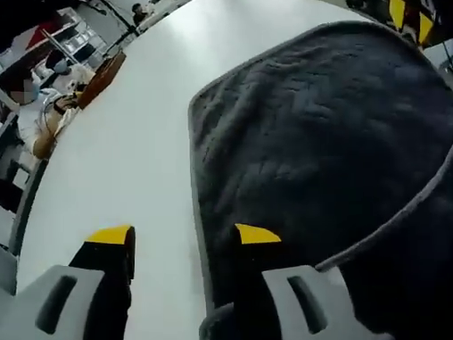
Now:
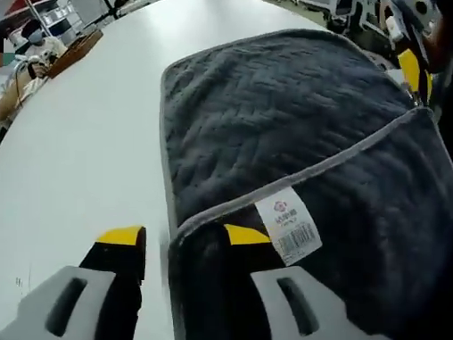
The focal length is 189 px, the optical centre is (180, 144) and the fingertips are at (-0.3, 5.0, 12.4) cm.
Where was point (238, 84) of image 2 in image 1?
[277, 117]
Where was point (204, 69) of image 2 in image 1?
[235, 97]
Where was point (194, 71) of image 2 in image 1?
[224, 103]
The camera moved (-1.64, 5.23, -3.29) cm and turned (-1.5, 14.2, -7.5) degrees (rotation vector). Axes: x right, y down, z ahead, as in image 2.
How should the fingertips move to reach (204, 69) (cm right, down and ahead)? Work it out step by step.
In image 1: (235, 97)
Lens distortion: too large to triangulate
Depth: about 25.2 cm
Right of the camera: about 3.4 cm
Down from the camera: about -10.7 cm
From the fingertips = (right, down, depth) - fingertips = (3.4, -10.7, 25.2) - (-0.3, 5.0, 12.4) = (3.7, -15.7, 12.8) cm
Between the fingers? no
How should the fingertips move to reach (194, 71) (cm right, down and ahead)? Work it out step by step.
In image 1: (224, 103)
Lens distortion: too large to triangulate
Depth: about 25.6 cm
Right of the camera: about 2.0 cm
Down from the camera: about -10.4 cm
From the fingertips = (right, down, depth) - fingertips = (2.0, -10.4, 25.6) - (-0.3, 5.0, 12.4) = (2.3, -15.4, 13.2) cm
Between the fingers? no
